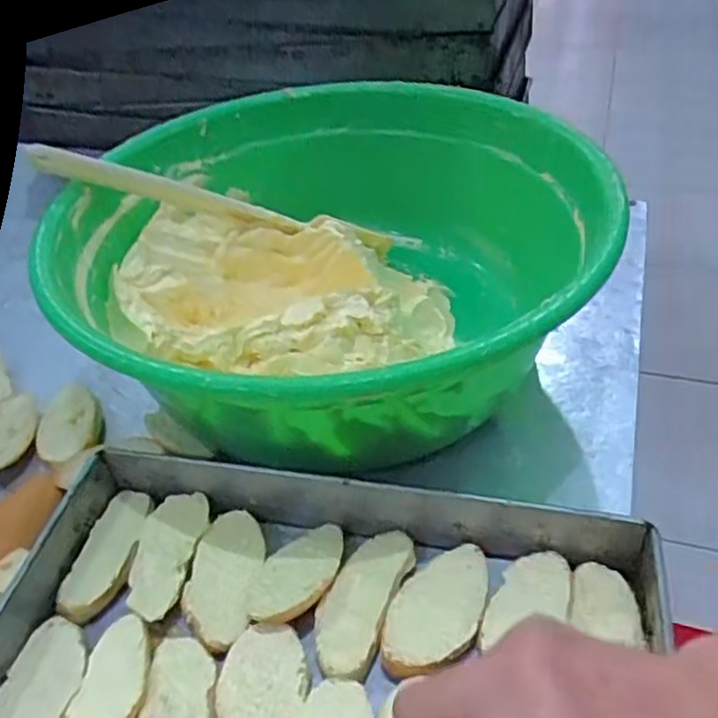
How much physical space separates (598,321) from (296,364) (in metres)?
0.295

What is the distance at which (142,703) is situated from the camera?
37.2cm

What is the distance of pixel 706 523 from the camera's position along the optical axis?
1.425 metres

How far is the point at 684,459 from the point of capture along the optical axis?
4.746 feet

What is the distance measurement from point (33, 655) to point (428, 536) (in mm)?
243

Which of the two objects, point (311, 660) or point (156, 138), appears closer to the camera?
point (311, 660)

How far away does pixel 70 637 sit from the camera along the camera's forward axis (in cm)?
40.3

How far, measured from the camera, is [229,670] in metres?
0.377

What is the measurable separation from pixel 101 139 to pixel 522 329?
77.9 cm

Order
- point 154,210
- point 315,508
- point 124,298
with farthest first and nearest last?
point 154,210 → point 124,298 → point 315,508

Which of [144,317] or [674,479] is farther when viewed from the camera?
[674,479]

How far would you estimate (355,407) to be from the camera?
0.401 meters

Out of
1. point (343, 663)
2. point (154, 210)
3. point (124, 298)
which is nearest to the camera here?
point (343, 663)

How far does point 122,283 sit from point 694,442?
128.7 centimetres

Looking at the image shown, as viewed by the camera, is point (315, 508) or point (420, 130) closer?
point (315, 508)

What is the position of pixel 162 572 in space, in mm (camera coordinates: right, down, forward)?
(-122, 133, 428)

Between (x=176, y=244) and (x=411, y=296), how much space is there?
0.217 meters

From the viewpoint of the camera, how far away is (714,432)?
55.78 inches

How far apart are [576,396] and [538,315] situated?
7.04 inches

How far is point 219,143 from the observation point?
69.7cm

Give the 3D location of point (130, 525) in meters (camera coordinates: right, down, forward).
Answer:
(-0.153, 0.111, 0.459)

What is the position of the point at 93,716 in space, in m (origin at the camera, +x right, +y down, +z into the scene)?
(-0.140, 0.188, 0.362)

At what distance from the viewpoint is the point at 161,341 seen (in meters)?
0.474
